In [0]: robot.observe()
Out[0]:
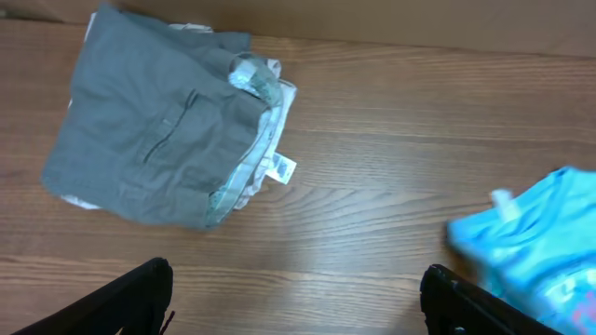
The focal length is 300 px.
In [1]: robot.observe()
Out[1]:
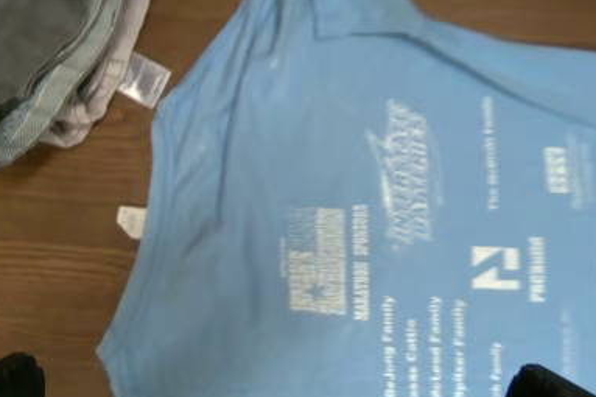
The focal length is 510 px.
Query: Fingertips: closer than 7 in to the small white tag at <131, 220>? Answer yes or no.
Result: no
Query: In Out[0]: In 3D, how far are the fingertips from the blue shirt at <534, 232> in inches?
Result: 17.7 in
